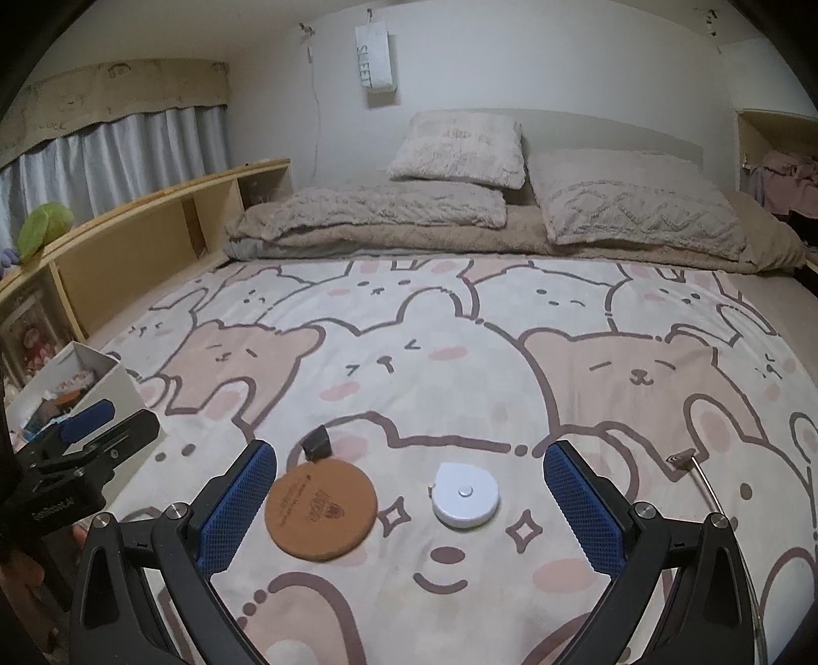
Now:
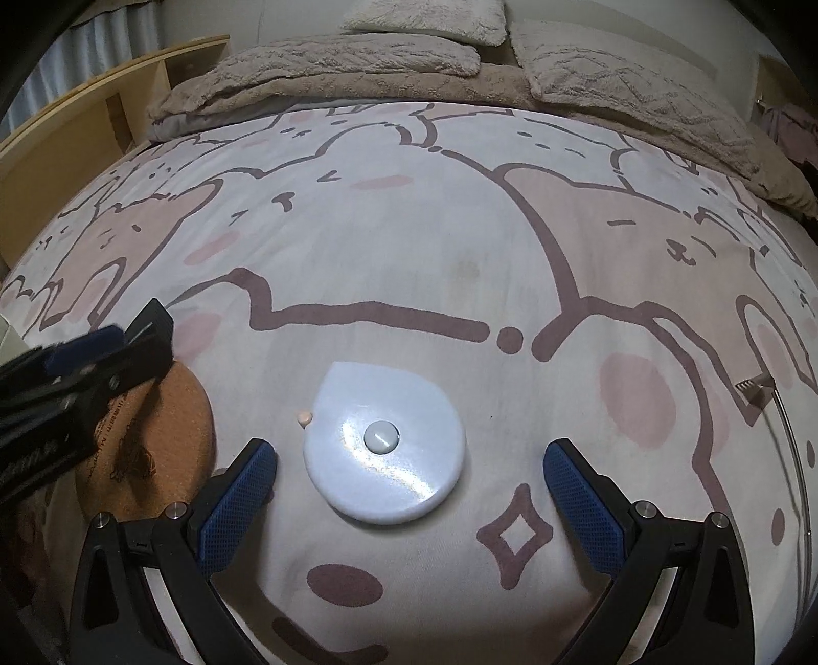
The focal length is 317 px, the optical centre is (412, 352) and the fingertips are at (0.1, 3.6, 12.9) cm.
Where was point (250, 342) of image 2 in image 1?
[390, 453]
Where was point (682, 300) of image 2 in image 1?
[635, 412]
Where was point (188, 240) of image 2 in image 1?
[315, 379]
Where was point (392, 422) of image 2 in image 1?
[469, 485]
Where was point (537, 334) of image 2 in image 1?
[535, 446]
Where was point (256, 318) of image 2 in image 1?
[391, 442]
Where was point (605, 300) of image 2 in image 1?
[576, 424]
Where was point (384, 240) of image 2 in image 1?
[455, 398]
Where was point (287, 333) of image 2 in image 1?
[411, 450]
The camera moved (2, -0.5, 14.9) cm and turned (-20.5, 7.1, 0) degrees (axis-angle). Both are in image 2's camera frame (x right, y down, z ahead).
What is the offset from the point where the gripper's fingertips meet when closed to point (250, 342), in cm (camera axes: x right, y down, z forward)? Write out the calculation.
Match in image 1: (390, 453)
Lens distortion: too large to triangulate
Depth ≈ 13.0 cm
Right of the camera ≈ -7.3 cm
Down from the camera ≈ -0.4 cm
From the fingertips = (right, down, depth) - fingertips = (-7.3, -0.4, 13.0) - (0.1, 3.6, 12.9) = (-7.4, -4.0, 0.1) cm
If I closed now, would that point be between the fingertips? no
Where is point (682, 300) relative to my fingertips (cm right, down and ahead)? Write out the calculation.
Match in image 1: (635, 412)
Lens distortion: too large to triangulate
Depth ≈ 14.3 cm
Right of the camera ≈ 17.0 cm
Down from the camera ≈ -3.3 cm
From the fingertips = (right, down, depth) - fingertips = (17.0, -3.3, 14.3) - (0.1, 3.6, 12.9) = (16.9, -6.9, 1.4) cm
If I closed now, would that point be between the fingertips? no
